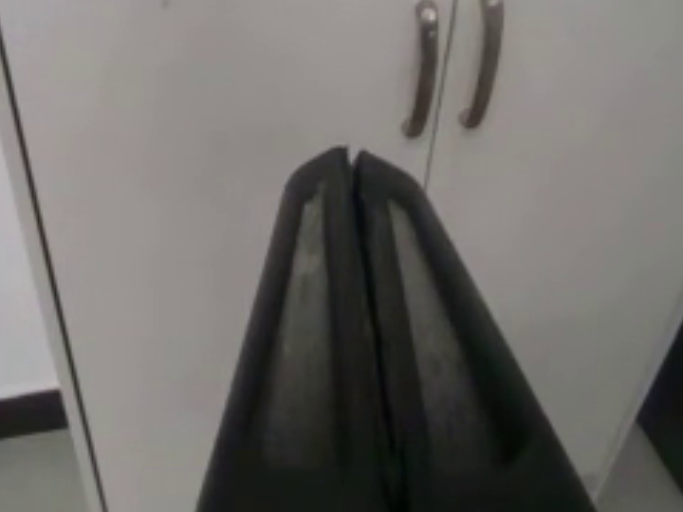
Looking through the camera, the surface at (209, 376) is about 72.6 cm away.
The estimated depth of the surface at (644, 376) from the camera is 94.3 cm.
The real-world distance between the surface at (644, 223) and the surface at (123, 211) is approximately 42.3 cm.
